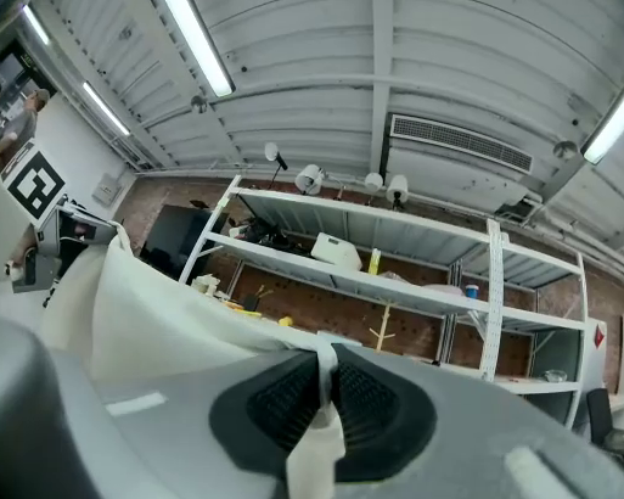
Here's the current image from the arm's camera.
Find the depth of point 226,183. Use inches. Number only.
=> 96.7
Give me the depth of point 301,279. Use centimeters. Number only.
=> 161.7
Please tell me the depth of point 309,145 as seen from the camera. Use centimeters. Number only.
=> 198.7
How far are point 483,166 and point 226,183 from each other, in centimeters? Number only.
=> 297.5
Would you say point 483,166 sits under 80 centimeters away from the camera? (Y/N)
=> N.
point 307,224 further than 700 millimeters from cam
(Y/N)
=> Y.
